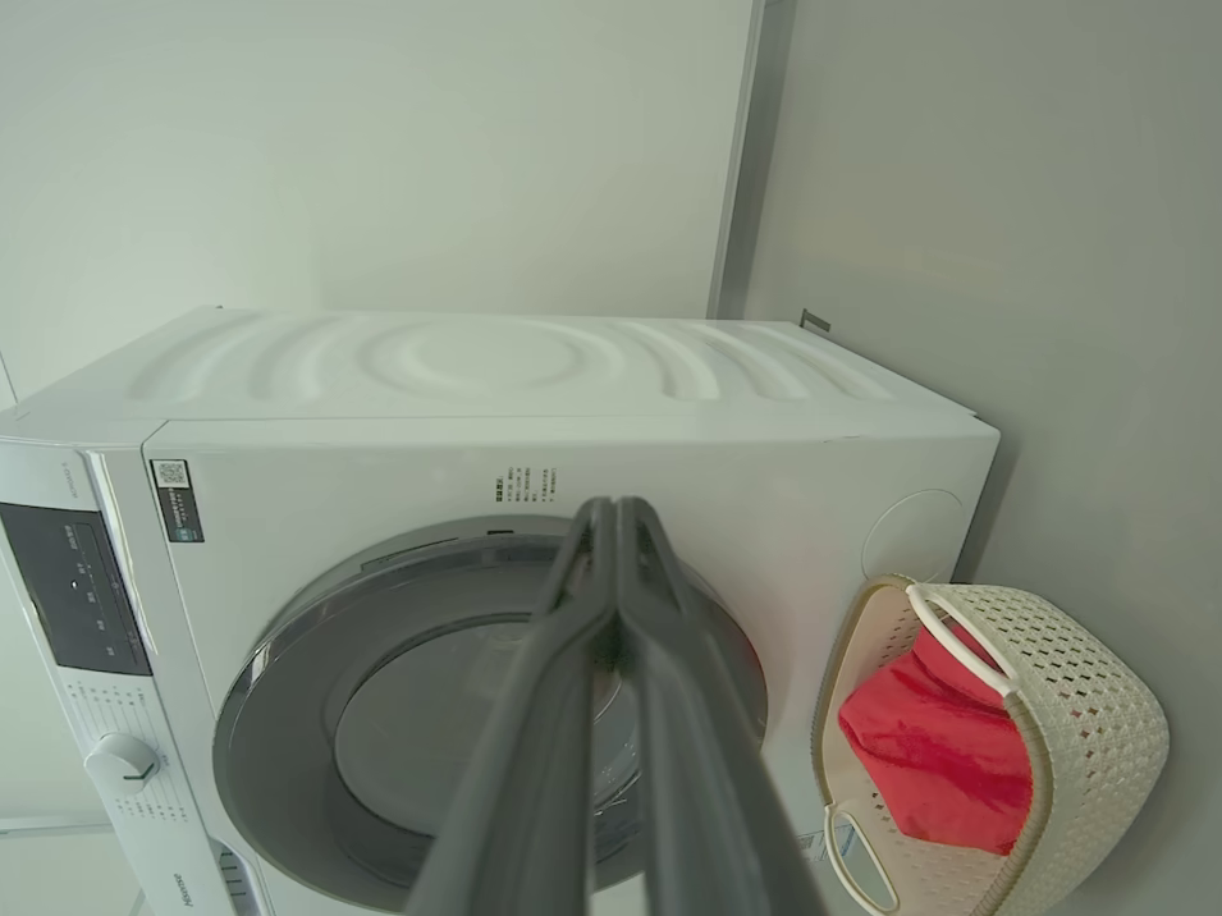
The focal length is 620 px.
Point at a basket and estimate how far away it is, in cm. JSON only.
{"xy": [1085, 711], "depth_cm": 41.5}
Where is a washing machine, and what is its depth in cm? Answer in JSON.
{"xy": [283, 494], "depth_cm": 48.1}
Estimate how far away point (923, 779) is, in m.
0.487
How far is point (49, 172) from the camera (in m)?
0.902
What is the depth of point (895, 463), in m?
0.519
